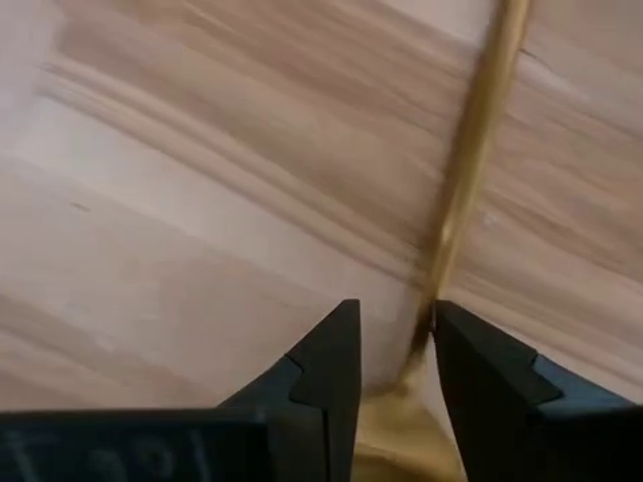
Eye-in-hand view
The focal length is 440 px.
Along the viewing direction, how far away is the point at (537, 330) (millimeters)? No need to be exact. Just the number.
113
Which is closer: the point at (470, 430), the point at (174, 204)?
point at (470, 430)
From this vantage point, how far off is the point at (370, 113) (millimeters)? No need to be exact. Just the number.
112
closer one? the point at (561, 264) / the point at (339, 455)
point at (339, 455)
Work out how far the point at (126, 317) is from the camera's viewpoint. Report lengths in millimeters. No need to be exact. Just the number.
120
